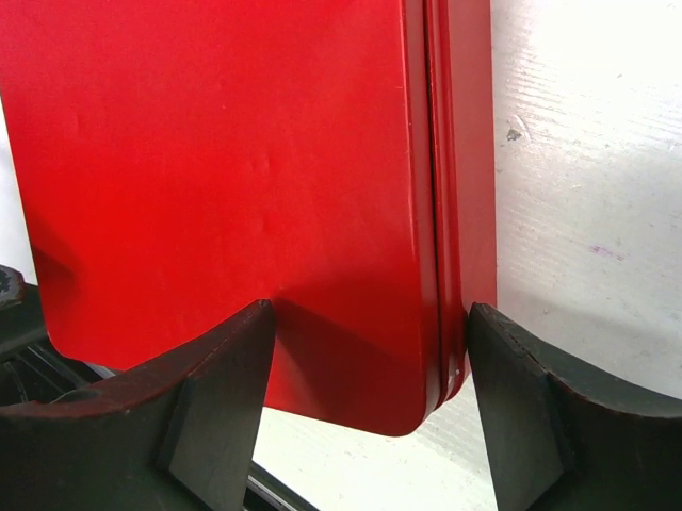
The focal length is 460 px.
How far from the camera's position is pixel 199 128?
156 mm

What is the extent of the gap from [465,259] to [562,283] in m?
0.06

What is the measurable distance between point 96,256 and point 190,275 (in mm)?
52

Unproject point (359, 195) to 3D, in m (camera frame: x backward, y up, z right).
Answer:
(-0.130, 0.017, 0.006)

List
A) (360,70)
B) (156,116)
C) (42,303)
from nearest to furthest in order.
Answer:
(360,70) < (156,116) < (42,303)

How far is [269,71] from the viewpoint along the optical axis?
0.455 feet

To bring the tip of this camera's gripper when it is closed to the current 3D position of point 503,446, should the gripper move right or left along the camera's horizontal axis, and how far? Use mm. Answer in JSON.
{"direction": "right", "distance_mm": 29}

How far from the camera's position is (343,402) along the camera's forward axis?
0.15 m

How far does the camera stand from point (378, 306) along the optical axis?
0.13 metres

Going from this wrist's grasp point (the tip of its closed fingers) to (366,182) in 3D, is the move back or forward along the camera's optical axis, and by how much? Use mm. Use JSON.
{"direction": "back", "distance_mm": 20}

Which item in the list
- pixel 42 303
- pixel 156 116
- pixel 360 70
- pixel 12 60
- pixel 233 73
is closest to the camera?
pixel 360 70

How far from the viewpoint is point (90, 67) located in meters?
0.18

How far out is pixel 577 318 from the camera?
6.79 inches

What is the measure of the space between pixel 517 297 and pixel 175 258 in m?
0.13

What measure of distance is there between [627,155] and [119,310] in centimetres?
20.3

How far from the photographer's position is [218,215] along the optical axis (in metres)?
0.16

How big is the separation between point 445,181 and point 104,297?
0.491ft

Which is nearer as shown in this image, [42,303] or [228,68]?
[228,68]

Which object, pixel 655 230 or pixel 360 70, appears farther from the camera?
pixel 655 230

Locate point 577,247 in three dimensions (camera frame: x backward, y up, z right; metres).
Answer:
(-0.168, 0.003, 0.089)

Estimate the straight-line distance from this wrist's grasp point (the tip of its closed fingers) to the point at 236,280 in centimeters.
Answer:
4.7

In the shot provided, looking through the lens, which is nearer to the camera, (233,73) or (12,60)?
(233,73)

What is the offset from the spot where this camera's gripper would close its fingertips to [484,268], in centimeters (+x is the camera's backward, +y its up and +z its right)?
(-1.3, 1.3, 4.2)

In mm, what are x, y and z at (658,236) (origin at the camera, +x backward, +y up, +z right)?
(-153, 7, 112)

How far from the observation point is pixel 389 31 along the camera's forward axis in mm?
118

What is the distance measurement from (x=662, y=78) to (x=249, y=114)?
0.447 ft

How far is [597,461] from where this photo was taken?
0.06m
